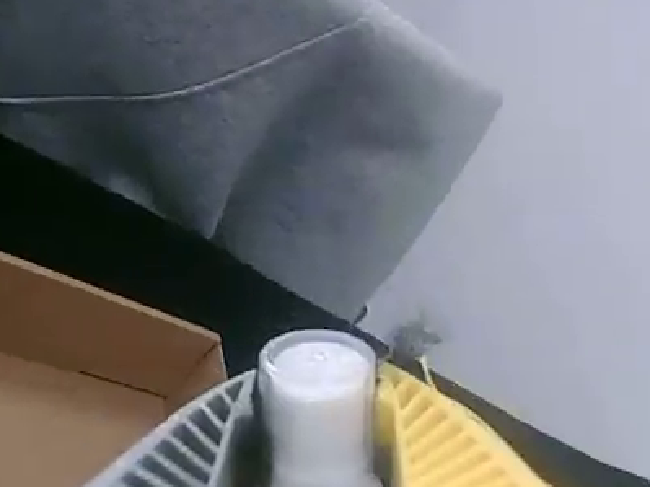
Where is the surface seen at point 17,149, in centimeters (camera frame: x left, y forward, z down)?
(19.1, 47.4, -5.9)

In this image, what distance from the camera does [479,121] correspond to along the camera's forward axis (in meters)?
0.571

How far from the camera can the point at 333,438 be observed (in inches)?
4.63

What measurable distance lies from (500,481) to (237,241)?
1.574ft

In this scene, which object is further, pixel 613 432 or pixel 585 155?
pixel 585 155

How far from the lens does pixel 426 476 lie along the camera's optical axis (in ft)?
0.324

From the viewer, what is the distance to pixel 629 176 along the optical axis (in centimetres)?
103.6

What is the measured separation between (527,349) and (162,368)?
2.467 feet

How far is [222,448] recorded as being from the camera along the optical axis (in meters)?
0.104

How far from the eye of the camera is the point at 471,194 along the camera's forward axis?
4.041 feet

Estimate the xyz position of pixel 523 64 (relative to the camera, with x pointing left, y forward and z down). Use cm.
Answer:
(-34.4, 127.4, -31.0)

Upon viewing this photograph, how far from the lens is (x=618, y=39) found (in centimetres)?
115.2

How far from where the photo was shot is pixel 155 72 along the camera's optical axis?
429mm

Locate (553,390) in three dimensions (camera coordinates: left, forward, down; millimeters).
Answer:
(-308, 984, 198)

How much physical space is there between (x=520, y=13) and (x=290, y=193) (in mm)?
946

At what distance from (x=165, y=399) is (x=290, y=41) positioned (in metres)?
0.213

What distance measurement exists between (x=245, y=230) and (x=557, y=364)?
603mm

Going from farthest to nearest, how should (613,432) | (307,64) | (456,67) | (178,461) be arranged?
(613,432) → (456,67) → (307,64) → (178,461)

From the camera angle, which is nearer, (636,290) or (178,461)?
(178,461)

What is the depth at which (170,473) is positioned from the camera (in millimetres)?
96

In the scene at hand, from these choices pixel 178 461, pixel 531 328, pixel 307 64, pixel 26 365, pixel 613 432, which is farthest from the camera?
pixel 531 328

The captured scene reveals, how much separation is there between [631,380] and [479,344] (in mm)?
247

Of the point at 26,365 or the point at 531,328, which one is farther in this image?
the point at 531,328
